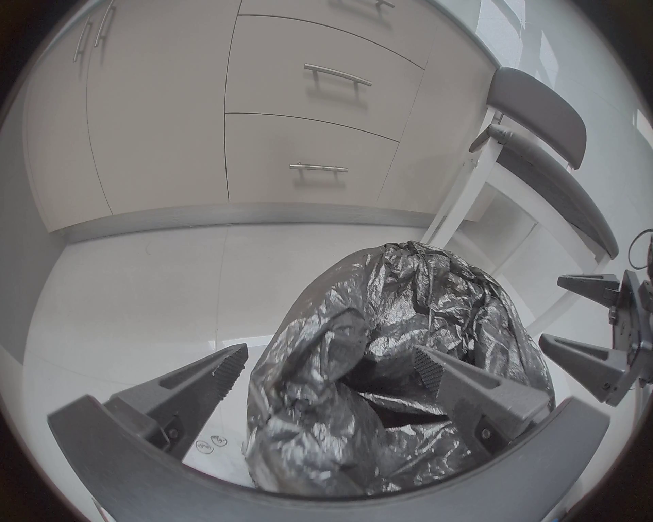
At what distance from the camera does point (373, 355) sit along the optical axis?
0.13 meters

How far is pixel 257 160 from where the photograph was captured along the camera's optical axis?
14.48 inches

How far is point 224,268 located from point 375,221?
576 millimetres

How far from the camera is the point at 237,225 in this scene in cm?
53.4

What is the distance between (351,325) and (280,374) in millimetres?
44

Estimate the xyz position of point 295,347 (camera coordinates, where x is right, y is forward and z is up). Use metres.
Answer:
(-0.014, 0.071, -0.037)

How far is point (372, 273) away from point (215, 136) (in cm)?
42.6

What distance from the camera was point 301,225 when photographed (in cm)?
60.0

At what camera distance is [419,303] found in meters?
0.15

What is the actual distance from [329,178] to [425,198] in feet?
1.34

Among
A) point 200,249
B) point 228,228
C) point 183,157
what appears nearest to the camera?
point 183,157

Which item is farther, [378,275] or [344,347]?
[378,275]

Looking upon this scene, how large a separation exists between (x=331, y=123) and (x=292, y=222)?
0.34 meters

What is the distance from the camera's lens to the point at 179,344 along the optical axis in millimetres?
256

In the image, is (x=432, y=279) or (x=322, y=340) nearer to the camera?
(x=322, y=340)

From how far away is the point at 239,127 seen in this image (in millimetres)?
301

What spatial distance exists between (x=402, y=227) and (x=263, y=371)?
2.689 ft

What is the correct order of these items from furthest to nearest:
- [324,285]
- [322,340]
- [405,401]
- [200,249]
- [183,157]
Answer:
1. [200,249]
2. [183,157]
3. [405,401]
4. [324,285]
5. [322,340]

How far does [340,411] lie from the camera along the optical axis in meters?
0.07

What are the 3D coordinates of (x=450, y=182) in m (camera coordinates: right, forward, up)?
(0.496, 0.579, 0.316)

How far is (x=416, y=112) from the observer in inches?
14.16

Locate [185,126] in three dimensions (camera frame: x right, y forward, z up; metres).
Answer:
(-0.299, 0.251, 0.287)

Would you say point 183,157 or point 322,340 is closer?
point 322,340
